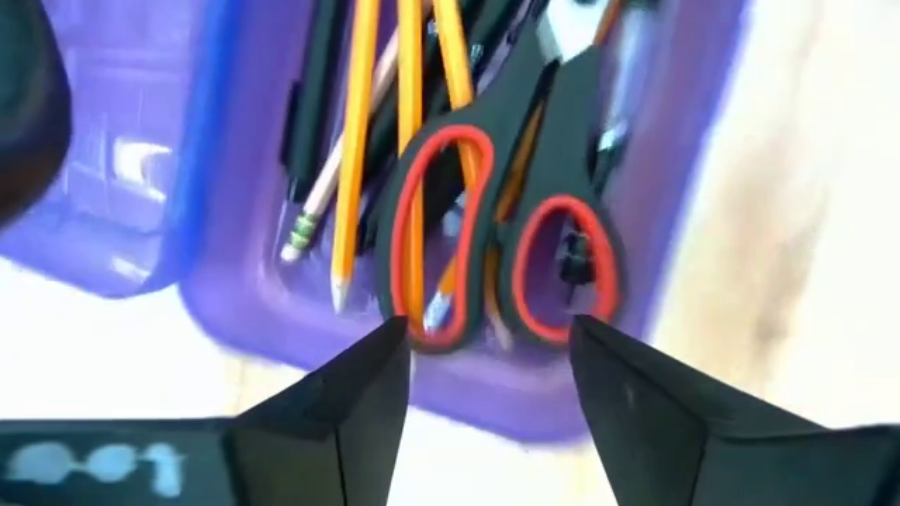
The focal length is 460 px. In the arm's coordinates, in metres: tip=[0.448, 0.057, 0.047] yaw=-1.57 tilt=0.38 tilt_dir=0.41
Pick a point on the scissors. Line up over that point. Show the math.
Scissors: pixel (508, 241)
Going straight down, the gripper lands at: (501, 322)
Offset right in the image ≈ 0.003 m
Offset up in the image ≈ 0.024 m
Image right, in the arm's axes = (cos(yaw), sin(yaw)) = (cos(-1.57), sin(-1.57)) = (0.001, -1.000)
Image up, in the arm's axes = (-sin(yaw), cos(yaw)) = (1.000, 0.001)
Move = offset right × image right + offset up × image up = 0.003 × (0.001, -1.000) + 0.024 × (1.000, 0.001) = (0.024, -0.003) m
New position = tip + move = (0.448, 0.057) + (0.024, -0.003) = (0.472, 0.054) m
Distance to move = √(0.024² + (-0.003)²) = 0.024 m
Already lined up (within 0.02 m)? 0.024 ≥ 0.02, so no
